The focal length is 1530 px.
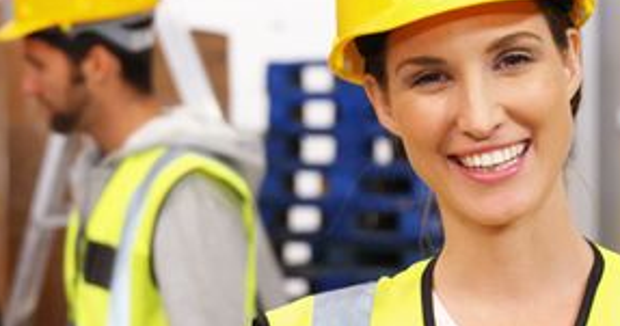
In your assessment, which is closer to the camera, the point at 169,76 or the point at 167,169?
the point at 167,169

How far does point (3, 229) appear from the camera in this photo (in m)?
4.71

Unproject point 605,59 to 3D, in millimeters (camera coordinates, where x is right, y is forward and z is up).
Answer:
(1306, 6839, 457)

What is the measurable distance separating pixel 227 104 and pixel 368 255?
75 centimetres

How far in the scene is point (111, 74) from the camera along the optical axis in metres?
2.94

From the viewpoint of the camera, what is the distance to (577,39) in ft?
5.00

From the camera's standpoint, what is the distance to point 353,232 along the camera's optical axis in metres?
5.42

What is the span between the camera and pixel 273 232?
5818mm

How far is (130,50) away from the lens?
2.98 meters

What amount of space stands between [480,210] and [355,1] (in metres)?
0.23

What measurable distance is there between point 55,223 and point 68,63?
1466 mm

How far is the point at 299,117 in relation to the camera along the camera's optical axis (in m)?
5.82

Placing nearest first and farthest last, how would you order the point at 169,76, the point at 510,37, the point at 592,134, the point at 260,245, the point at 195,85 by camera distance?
the point at 510,37, the point at 260,245, the point at 195,85, the point at 169,76, the point at 592,134

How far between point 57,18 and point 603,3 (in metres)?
4.28

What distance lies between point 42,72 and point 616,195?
4.27 meters

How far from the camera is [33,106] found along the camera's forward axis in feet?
16.0

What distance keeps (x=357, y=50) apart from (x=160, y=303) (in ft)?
4.15

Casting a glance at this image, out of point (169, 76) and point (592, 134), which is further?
point (592, 134)

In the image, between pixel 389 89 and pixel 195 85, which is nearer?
pixel 389 89

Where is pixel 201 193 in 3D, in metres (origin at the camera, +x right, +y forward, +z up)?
(-0.19, 2.67, -0.05)

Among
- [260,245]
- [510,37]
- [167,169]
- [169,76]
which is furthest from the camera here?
[169,76]

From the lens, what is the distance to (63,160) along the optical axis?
440cm

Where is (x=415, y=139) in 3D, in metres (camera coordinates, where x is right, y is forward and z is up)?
(0.10, 1.45, 0.02)
